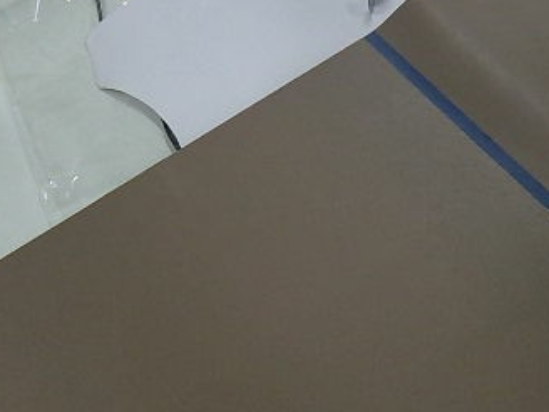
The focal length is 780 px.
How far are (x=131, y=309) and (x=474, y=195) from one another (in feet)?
0.782

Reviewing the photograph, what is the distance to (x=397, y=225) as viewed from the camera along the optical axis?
1.679 ft

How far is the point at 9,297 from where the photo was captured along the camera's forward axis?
1.738 ft

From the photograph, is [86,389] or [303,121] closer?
[86,389]

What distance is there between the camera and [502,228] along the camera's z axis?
19.62 inches

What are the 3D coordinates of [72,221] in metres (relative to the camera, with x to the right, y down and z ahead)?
(-0.142, 0.012, 0.555)

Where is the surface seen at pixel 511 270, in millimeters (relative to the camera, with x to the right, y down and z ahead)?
(148, 40, 481)

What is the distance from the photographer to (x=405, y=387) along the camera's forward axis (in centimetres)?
45.1

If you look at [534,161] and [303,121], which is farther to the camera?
[303,121]

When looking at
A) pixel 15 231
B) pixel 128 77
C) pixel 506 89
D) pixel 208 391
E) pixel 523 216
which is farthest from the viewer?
pixel 128 77

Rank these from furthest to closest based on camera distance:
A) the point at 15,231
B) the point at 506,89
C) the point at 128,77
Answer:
the point at 128,77 > the point at 15,231 > the point at 506,89

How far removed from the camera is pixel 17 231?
0.683 m

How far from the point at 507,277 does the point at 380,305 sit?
8.1 centimetres

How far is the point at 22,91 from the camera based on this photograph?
774mm

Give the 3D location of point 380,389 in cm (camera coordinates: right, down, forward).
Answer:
(6.3, 10.9, 45.3)

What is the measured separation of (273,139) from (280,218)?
0.219ft

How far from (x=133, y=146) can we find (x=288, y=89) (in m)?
0.189

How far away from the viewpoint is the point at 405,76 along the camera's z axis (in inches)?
22.79

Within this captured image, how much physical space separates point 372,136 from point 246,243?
0.119 m

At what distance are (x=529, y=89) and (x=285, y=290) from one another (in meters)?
0.228

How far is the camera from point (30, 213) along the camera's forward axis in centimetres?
69.2

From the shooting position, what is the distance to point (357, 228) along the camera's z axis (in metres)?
0.516

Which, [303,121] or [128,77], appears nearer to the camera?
[303,121]
